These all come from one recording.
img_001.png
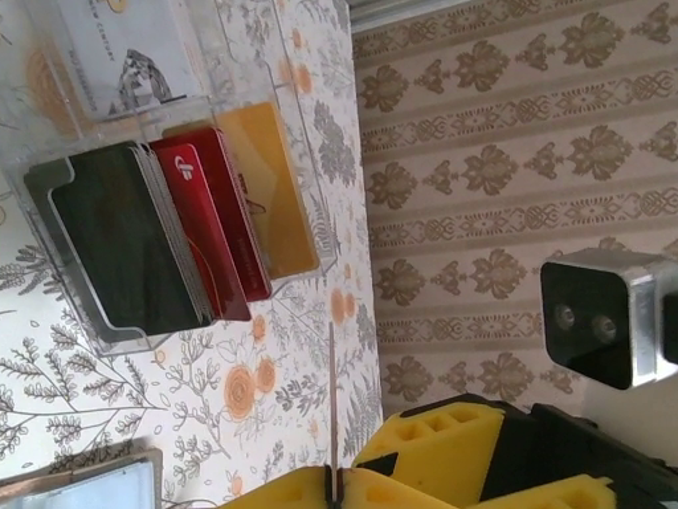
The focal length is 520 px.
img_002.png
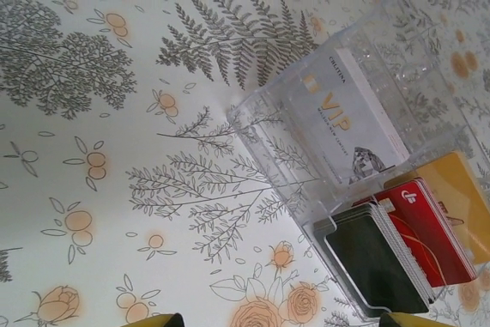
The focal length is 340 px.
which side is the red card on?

right

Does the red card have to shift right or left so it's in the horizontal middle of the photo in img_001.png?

right

